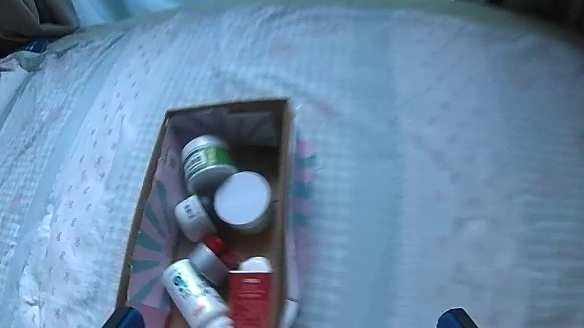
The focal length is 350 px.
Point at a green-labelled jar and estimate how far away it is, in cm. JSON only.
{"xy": [206, 162], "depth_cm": 41.6}
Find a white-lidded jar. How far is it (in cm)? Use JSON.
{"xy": [242, 200], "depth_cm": 41.4}
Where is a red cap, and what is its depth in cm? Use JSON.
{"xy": [215, 244], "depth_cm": 40.0}
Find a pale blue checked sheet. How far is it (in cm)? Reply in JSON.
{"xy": [456, 195], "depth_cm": 41.1}
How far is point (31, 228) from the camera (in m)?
0.52
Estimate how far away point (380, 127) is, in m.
0.47
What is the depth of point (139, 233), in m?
0.36
